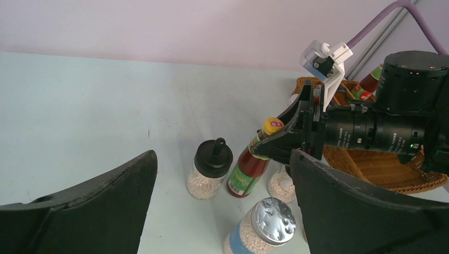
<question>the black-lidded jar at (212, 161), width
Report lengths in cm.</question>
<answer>5.6 centimetres.</answer>
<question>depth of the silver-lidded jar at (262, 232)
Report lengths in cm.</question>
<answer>27.0 centimetres.</answer>
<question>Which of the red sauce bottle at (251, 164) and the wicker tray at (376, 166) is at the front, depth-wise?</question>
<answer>The red sauce bottle.</answer>
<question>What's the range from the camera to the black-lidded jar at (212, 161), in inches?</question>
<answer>14.2 inches.</answer>
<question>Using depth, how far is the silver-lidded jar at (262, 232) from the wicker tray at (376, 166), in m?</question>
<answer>0.503 metres.</answer>
